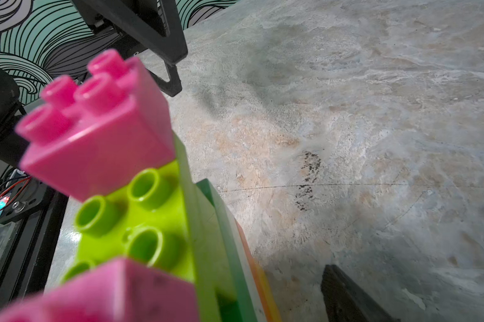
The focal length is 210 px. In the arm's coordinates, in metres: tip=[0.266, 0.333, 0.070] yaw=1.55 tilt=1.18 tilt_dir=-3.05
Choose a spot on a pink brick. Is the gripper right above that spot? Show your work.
Pink brick: at (99, 133)
Spot straight below the gripper: (231, 276)
Offset right in the image ~ -0.010 m
Offset up in the image ~ 0.012 m
Image right, in the arm's axes = (cos(yaw), sin(yaw)) = (cos(1.55), sin(1.55)) = (0.021, 1.000)
Image up, in the arm's axes = (-sin(yaw), cos(yaw)) = (-1.000, 0.021)
Move = offset right * image right + offset up * image up = -0.010 * (0.021, 1.000) + 0.012 * (-1.000, 0.021) = (-0.012, -0.010) m
Target = tip + move = (0.266, 0.333) + (-0.012, -0.010) = (0.254, 0.323) m
Distance to move = sqrt((-0.012)**2 + (-0.010)**2) = 0.016 m
Lined up (within 0.02 m)? 0.016 < 0.02, so yes
